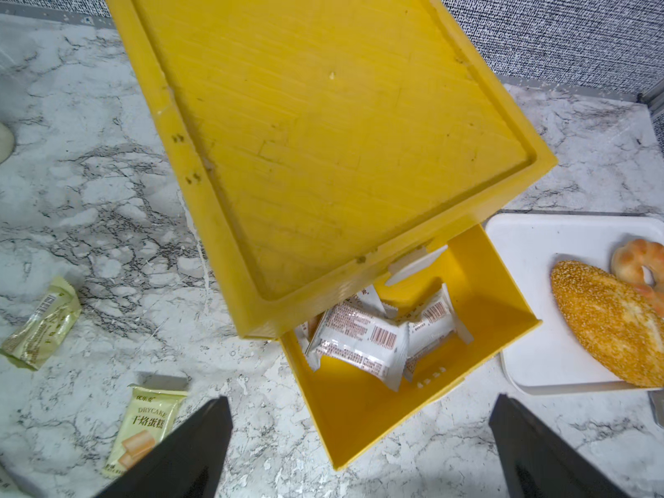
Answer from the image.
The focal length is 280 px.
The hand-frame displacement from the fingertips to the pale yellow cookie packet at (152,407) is 20.2 centimetres to the left, 16.3 centimetres down and 11.9 centimetres forward.
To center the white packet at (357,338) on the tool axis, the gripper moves 0.1 centimetres to the right and 7.0 centimetres down.
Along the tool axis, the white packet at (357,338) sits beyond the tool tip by 10.9 centimetres.
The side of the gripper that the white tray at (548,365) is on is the right.
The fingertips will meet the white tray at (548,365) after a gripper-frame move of 23.9 centimetres to the right, 18.5 centimetres down and 18.8 centimetres forward.
